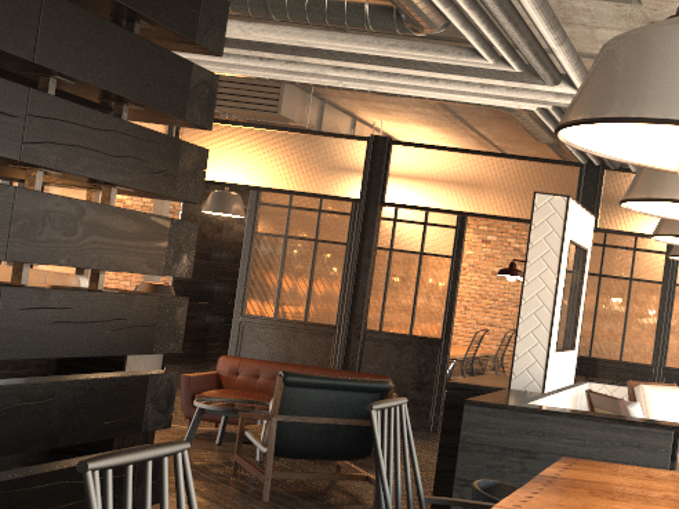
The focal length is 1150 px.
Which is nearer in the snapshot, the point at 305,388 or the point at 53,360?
the point at 53,360

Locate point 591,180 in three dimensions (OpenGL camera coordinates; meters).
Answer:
(2.21, 0.69, -10.34)

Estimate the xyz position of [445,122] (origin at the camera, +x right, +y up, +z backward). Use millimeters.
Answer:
(1039, 1334, -11841)

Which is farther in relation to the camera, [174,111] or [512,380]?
[512,380]

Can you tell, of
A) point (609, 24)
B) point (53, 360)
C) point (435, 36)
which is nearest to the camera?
point (53, 360)

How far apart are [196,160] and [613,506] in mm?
3510

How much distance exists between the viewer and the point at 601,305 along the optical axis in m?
11.3

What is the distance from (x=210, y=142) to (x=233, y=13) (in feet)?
15.7

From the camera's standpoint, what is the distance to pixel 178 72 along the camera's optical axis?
6084mm

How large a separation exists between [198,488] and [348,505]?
3.01 ft

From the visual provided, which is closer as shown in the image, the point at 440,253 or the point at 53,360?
the point at 53,360

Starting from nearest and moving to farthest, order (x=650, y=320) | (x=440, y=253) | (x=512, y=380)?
(x=512, y=380) < (x=650, y=320) < (x=440, y=253)

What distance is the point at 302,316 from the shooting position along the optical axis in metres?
12.3

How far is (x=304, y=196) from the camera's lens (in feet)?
36.9

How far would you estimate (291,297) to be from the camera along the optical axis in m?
12.3

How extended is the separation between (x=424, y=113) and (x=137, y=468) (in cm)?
614

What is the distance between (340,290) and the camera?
12136mm

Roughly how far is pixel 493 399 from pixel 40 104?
9.02 feet

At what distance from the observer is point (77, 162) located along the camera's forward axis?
5.40 m

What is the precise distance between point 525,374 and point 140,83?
299 cm

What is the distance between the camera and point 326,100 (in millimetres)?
11718

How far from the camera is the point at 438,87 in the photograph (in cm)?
765

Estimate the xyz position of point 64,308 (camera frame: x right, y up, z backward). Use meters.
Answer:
(-1.09, -0.23, -5.44)
